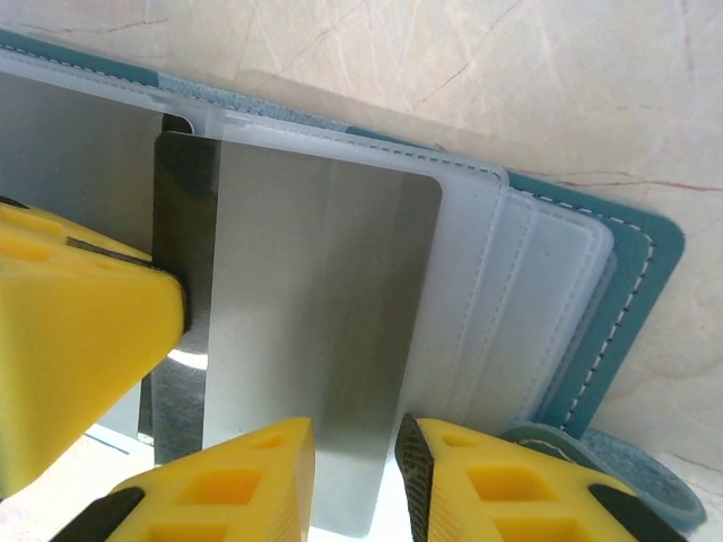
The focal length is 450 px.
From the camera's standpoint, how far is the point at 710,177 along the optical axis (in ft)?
0.218

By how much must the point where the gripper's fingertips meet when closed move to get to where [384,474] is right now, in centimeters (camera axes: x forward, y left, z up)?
(0.1, -0.5, -0.8)

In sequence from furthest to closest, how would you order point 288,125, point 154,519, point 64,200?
point 64,200
point 288,125
point 154,519

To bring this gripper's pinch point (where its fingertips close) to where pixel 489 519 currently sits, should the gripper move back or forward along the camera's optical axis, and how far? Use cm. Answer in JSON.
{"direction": "back", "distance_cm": 3.7}

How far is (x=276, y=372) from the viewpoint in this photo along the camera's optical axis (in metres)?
0.092

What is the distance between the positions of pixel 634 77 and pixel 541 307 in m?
0.038

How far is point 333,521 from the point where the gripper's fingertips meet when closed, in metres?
0.026

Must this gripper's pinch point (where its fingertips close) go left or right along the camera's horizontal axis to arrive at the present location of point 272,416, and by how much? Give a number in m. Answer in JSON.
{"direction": "left", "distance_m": 0.020}

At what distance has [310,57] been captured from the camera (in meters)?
0.083

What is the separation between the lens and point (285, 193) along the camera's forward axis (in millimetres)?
80

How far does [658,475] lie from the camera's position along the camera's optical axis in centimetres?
7.8

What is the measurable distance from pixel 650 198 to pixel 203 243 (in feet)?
0.260

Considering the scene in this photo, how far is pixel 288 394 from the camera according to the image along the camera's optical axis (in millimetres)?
93

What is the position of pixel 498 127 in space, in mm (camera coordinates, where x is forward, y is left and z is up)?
(75, -24, 25)

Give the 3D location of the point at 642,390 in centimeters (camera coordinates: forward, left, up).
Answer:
(7.9, -5.1, -2.1)

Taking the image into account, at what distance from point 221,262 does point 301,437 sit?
3.7 cm

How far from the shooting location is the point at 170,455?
112 mm

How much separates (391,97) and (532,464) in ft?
0.216

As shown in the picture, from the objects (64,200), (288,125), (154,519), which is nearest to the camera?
(154,519)

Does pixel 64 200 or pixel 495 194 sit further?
pixel 64 200

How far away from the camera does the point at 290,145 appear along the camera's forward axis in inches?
3.03

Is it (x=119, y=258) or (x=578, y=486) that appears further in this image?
(x=119, y=258)

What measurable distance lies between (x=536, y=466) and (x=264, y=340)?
0.054 metres

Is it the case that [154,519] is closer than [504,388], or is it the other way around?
[154,519]

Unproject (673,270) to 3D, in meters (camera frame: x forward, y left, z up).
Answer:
(0.070, -0.051, 0.000)

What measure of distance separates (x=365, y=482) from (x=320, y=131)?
73 mm

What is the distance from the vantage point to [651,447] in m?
0.081
